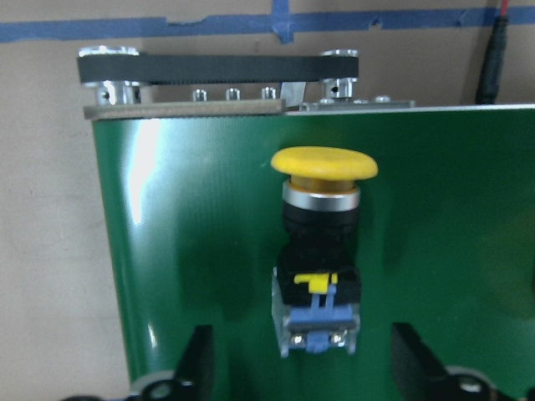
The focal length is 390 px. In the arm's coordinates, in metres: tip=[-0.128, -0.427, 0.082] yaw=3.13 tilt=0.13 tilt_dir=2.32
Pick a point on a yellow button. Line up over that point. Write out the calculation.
Yellow button: pixel (311, 162)
Going straight down, the gripper lands at: (299, 340)
Offset right in the picture ≈ 0.005 m
Offset up in the picture ≈ 0.074 m
Picture right, in the arm's axes = (cos(yaw), sin(yaw)) = (cos(3.13), sin(3.13)) = (-1.000, 0.012)
Picture up, in the arm's axes = (-sin(yaw), cos(yaw)) = (-0.012, -1.000)
Move = offset right · picture right + offset up · picture up = 0.005 · (-1.000, 0.012) + 0.074 · (-0.012, -1.000) = (-0.006, -0.074) m
Goal = tip + move = (-0.128, -0.427) + (-0.006, -0.074) = (-0.134, -0.501) m
Length of the move = √((-0.006)² + (-0.074)²) = 0.074 m
Lined up already (within 0.02 m)? 0.074 ≥ 0.02, so no
